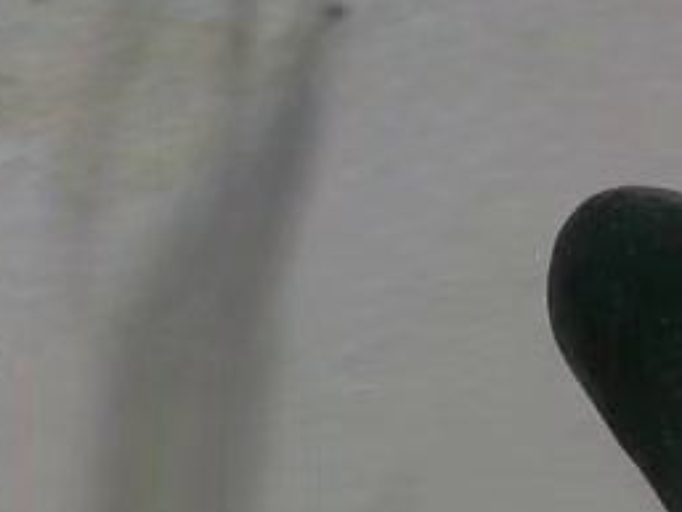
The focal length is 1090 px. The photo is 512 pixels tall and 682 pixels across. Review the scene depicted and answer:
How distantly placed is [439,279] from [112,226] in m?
0.099

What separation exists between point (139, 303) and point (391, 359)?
85 millimetres

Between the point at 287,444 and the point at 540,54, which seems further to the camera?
the point at 287,444

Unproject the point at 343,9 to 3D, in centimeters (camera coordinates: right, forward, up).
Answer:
(0.0, 23.1, 5.3)

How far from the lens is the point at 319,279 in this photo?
28.0cm

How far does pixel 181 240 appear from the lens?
25.0 cm

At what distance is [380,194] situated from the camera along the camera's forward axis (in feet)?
0.886

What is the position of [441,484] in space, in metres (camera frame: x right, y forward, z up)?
(0.030, 0.361, -0.072)

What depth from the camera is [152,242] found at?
24.6 centimetres

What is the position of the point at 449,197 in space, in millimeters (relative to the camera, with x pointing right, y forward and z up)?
(27, 282, 15)

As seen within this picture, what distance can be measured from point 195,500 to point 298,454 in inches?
1.28

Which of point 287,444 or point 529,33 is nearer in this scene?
point 529,33

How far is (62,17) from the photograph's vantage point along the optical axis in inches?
7.91

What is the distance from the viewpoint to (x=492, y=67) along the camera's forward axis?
0.261 meters

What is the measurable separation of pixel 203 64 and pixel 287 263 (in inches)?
2.57

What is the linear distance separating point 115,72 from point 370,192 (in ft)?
0.256

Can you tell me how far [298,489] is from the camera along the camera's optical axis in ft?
1.084

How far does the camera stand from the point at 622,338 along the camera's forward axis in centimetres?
10.0

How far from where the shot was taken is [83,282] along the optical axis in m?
0.244
